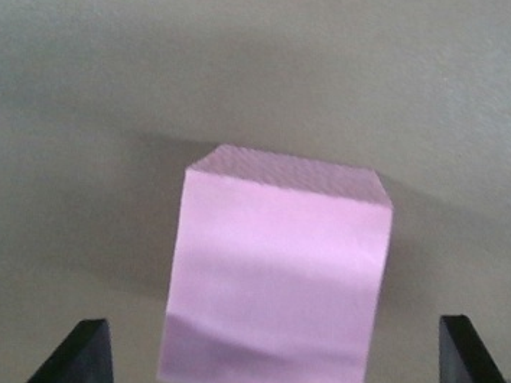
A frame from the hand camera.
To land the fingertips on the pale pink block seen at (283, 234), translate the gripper 0.2 centimeters to the right, 2.9 centimeters up and 0.6 centimeters back.
